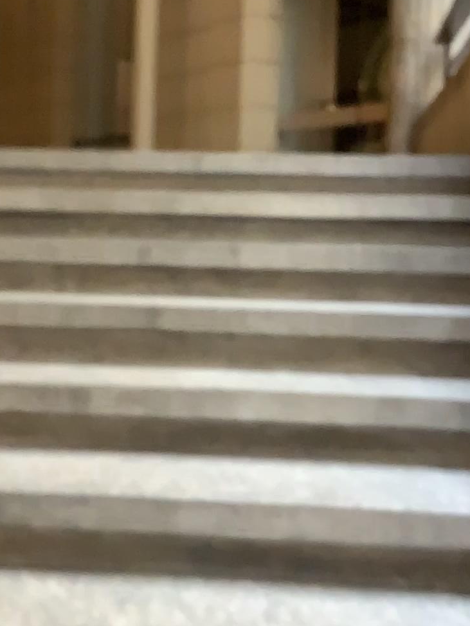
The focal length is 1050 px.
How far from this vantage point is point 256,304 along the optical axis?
2602mm

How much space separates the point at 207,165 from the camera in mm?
3620

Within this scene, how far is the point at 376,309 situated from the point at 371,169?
105 cm

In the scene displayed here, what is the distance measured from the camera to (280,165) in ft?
11.8

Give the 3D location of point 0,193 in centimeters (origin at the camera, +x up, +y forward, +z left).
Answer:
(39, 341, 77)

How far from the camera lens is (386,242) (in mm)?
2992

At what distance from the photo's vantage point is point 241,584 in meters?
1.87

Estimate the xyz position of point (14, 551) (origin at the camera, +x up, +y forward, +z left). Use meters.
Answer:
(-0.44, 1.99, 0.41)

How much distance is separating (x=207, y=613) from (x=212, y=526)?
0.70 ft

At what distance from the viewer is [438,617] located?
1.78 metres

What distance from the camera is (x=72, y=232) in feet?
10.1

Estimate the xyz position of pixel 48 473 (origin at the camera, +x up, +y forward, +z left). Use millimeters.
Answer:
(-302, 2004, 352)

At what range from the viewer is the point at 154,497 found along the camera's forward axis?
1.93 meters

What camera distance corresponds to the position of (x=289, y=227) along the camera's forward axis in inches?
122
